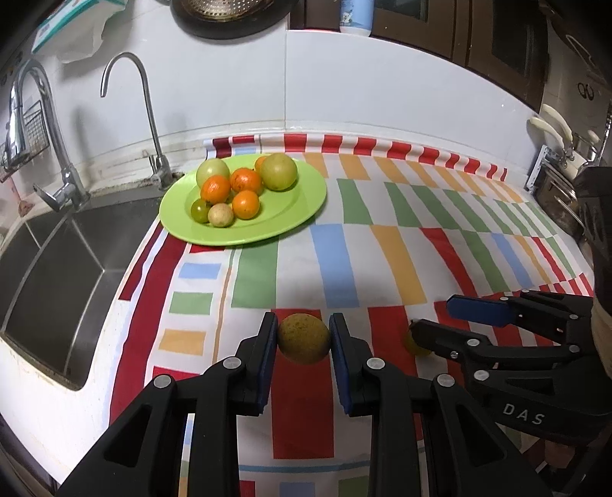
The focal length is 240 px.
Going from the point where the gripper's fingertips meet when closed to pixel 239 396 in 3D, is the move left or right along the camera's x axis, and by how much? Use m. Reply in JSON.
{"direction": "left", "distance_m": 0.020}

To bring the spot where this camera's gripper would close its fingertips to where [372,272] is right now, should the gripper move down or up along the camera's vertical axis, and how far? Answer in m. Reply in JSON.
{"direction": "up", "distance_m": 0.022}

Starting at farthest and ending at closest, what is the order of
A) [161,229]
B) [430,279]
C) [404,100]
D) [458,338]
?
[404,100], [161,229], [430,279], [458,338]

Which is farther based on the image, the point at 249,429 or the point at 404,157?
the point at 404,157

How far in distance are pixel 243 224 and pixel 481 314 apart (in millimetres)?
245

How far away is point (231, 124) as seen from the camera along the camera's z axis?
1.267 feet

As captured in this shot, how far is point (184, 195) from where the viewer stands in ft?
0.95

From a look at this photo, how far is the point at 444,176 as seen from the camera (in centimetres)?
39.9

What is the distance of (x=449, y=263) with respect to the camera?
0.23 m

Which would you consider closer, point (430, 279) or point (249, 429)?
point (249, 429)

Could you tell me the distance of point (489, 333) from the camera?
6.60 inches

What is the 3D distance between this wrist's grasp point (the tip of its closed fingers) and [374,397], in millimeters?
71

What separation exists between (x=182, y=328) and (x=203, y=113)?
40.0 cm

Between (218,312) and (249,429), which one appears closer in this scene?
(249,429)

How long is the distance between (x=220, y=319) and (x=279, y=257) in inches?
3.27

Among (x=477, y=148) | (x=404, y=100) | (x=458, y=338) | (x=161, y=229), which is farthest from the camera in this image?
(x=477, y=148)

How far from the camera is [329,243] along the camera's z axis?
0.803 feet

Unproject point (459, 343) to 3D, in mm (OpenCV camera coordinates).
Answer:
(88, 47, 105)

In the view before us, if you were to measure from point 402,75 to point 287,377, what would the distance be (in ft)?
1.65

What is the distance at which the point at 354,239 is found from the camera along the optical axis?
0.821 ft

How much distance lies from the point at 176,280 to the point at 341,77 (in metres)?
0.42

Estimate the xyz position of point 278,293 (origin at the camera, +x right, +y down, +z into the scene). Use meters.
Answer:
(-0.021, 0.028, 0.200)

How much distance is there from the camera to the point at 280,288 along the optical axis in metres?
0.20

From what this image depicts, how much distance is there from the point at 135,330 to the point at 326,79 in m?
0.46

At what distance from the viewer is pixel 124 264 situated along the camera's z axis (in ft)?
1.49

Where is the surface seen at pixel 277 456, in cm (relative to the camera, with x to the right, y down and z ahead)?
(-1.7, 12.6, 11.1)

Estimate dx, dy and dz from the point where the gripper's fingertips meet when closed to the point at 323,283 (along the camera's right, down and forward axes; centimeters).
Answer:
(1.8, -1.4, 7.8)
